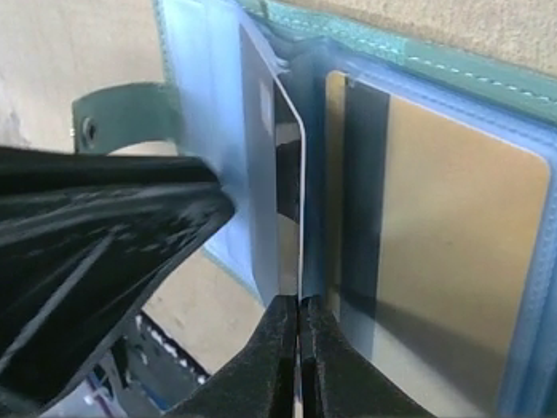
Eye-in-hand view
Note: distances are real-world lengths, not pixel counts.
Q: Let me check the distance from the point at column 56, row 230 to the point at column 339, row 417. A rough figure will do.
A: roughly 0.10 m
Q: In this picture, how far from the camera is the point at column 56, row 230? A rough figure will do.
A: roughly 0.16 m
Q: Depth reading at the point at column 211, row 342? A rough figure will do.
A: roughly 0.28 m
Q: Distance to the point at column 361, row 232 exceeds distance to the point at column 546, row 176 by how much? A rough figure will do.
A: roughly 0.05 m
Q: Of the two, the point at column 286, row 254 and the point at column 454, row 58, which is closest to the camera?
A: the point at column 454, row 58
